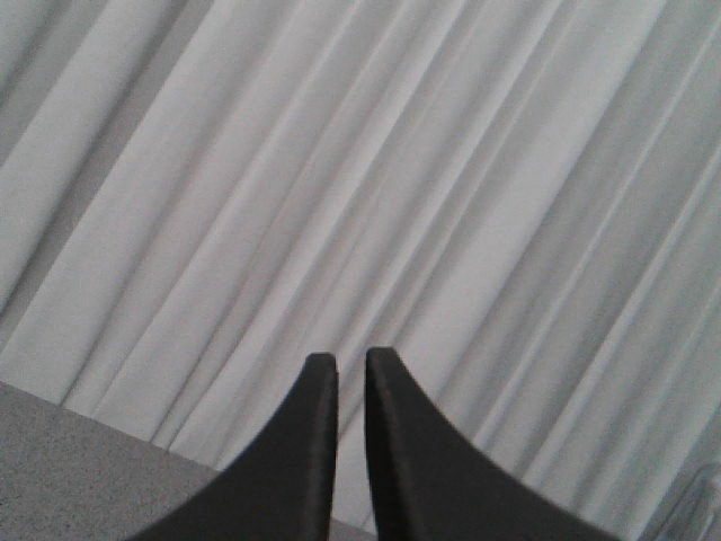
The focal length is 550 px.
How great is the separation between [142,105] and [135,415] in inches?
16.84

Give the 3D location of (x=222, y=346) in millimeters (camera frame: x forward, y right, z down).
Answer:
(816, -182, 145)

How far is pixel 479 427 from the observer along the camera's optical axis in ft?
2.920

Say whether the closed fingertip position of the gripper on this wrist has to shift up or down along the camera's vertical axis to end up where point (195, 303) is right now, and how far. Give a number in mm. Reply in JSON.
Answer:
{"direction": "down", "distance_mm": 49}

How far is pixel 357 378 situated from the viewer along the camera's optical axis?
2.767ft

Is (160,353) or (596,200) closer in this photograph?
(160,353)

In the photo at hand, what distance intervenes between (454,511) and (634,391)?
1018mm

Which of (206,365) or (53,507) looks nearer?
(53,507)

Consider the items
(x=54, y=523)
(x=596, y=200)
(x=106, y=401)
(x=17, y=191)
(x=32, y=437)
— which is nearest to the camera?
(x=54, y=523)

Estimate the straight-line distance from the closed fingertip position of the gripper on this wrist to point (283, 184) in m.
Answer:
0.680

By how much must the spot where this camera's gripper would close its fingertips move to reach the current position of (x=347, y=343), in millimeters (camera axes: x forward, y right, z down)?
(699, 0, 111)

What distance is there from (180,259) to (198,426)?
24.2 cm

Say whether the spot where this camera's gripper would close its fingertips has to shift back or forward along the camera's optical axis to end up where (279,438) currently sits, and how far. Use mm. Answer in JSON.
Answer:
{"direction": "back", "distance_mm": 38}

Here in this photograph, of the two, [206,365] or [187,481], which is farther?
[206,365]

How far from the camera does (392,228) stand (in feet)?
2.684

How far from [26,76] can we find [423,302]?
624 mm

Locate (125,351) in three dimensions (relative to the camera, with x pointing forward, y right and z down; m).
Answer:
(0.782, -0.308, 0.145)

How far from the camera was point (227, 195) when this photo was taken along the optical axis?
30.48 inches

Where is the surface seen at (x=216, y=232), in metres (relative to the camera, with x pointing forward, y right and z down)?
(0.763, -0.178, -0.019)

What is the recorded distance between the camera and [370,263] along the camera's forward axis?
2.702ft

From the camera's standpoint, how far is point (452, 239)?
0.844 metres

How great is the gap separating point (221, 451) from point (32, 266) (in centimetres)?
36.8

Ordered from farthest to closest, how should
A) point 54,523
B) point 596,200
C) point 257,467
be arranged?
point 596,200, point 54,523, point 257,467

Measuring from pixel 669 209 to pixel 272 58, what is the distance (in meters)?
0.657

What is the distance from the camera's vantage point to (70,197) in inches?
29.40

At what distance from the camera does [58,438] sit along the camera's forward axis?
2.275ft

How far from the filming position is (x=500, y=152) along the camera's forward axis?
2.723 ft
